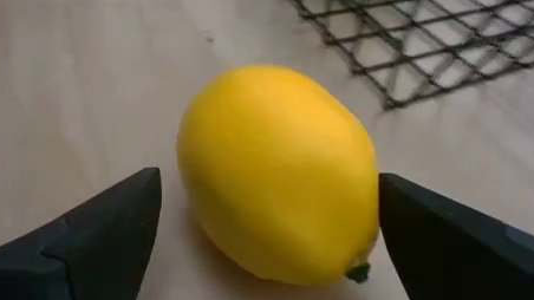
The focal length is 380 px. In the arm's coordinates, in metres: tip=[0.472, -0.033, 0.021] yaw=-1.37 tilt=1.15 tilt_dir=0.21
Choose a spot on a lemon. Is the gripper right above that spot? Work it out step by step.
Lemon: pixel (275, 148)
Where the gripper would land: (274, 186)
Offset right in the picture ≈ -0.002 m
Offset up in the picture ≈ -0.003 m
Picture right, in the arm's axes = (cos(yaw), sin(yaw)) = (cos(-1.37), sin(-1.37)) = (0.199, -0.980)
Picture up, in the arm's axes = (-sin(yaw), cos(yaw)) = (0.980, 0.199)
Move = offset right × picture right + offset up × picture up = -0.002 × (0.199, -0.980) + (-0.003) × (0.980, 0.199) = (-0.003, 0.001) m
New position = tip + move = (0.472, -0.033) + (-0.003, 0.001) = (0.469, -0.032) m
Distance to move = √((-0.003)² + 0.001²) = 0.003 m
Lined up (within 0.02 m)? 0.003 < 0.02, so yes
